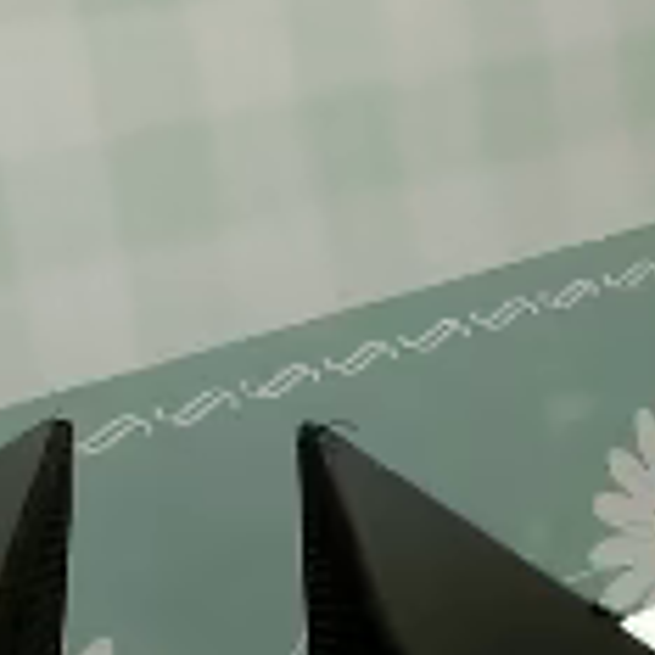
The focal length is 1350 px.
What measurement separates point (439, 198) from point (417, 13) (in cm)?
6.9

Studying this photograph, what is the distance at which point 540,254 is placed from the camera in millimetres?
539

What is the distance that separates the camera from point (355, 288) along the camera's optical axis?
0.493 metres

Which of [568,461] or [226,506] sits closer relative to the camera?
[226,506]

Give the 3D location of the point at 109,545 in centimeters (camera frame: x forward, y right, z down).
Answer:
(44.8, -7.3, 7.3)

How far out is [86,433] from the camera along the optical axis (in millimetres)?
441

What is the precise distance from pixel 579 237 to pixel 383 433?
118mm

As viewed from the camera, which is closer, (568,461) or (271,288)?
(271,288)

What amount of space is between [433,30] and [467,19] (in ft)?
0.053

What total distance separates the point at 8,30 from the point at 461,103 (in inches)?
7.09

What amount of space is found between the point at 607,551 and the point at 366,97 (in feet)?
0.710

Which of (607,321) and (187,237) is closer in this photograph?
(187,237)

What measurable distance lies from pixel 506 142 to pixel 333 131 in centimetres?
7.9

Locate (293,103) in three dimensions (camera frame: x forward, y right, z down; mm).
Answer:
(474, -12, -79)

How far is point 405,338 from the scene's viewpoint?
0.507 meters

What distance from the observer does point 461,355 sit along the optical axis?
52.1cm

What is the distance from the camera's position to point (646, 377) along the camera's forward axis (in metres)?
0.573

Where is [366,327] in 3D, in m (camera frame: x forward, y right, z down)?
(0.497, 0.014, 0.000)

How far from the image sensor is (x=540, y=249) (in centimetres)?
53.8

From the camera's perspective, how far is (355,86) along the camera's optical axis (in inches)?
19.17

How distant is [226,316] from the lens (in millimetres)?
465
